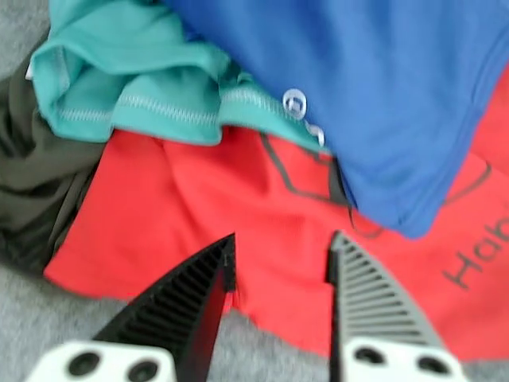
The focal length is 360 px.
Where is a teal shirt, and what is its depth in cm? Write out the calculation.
Position in the image: (136, 79)
Opposite edges: (175, 140), (181, 21)
Span in pixels = √((181 − 175)² + (140 − 21)²) = 119 px
Actual span ≈ 7.0 cm
Distance from the camera = focal length × actual span ÷ span in pixels = 360 × 7.0 ÷ 119 = 21.2 cm
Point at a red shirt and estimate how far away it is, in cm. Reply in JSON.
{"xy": [239, 200], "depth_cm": 21.4}
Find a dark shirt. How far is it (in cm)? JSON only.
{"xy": [32, 183], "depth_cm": 23.3}
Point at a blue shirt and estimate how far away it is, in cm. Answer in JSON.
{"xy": [374, 88], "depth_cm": 19.1}
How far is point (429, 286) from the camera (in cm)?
22.4
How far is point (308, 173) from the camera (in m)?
0.213
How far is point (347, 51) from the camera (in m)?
0.184
